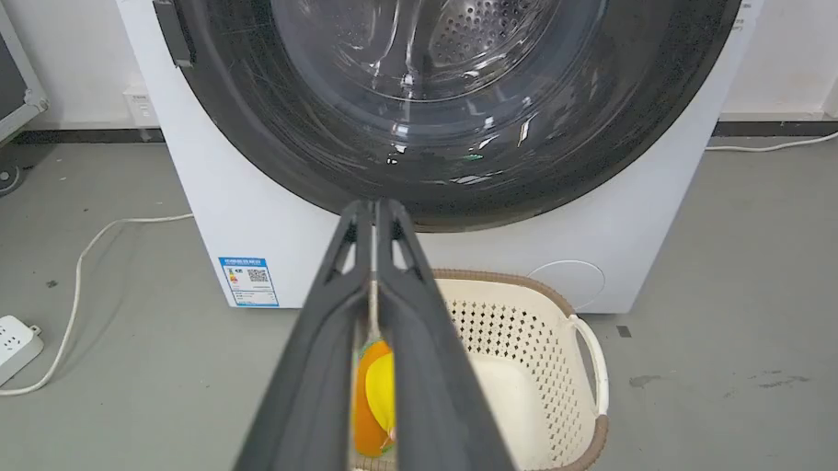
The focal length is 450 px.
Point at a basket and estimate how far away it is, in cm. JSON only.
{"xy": [519, 326], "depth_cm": 58.8}
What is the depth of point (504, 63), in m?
0.468
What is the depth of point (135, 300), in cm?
77.3
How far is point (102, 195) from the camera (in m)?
1.032
